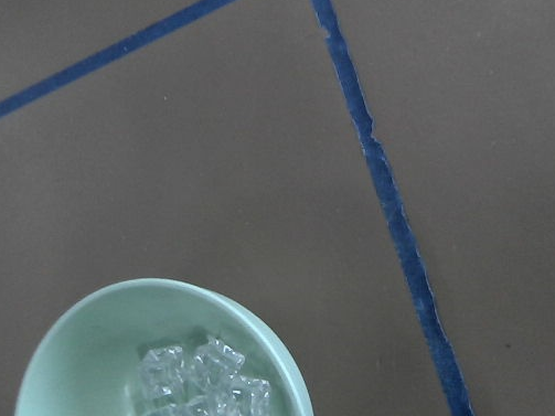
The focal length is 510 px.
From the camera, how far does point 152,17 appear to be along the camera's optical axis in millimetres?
293

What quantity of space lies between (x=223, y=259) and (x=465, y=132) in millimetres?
134

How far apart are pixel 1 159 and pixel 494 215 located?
28.7 cm

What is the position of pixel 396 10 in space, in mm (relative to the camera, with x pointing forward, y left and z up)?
(244, -58, 96)

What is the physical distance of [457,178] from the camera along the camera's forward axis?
0.23 meters

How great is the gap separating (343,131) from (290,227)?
54mm

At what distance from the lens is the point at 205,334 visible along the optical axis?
0.829 ft

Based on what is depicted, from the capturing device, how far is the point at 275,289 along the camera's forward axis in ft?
0.84

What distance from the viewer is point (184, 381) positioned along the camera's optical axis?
258 mm

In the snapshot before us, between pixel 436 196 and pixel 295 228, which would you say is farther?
pixel 295 228

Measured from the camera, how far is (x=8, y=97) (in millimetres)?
326

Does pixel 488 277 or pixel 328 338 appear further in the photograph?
pixel 328 338

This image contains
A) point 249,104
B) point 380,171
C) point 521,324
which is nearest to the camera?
point 521,324

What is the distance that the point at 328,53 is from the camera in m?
0.26

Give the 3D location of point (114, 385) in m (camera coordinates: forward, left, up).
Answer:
(0.263, 0.082, -0.090)

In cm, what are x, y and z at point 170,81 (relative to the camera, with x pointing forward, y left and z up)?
(28.6, 5.9, 7.0)

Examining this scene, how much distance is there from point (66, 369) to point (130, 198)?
93 mm

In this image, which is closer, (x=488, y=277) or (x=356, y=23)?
(x=488, y=277)

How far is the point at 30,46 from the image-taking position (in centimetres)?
32.3

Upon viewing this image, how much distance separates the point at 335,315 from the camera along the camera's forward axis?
0.24 metres

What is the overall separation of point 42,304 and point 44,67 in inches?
5.58

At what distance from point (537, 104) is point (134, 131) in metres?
0.21

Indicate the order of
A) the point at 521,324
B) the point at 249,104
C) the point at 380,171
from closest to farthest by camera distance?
the point at 521,324 < the point at 380,171 < the point at 249,104
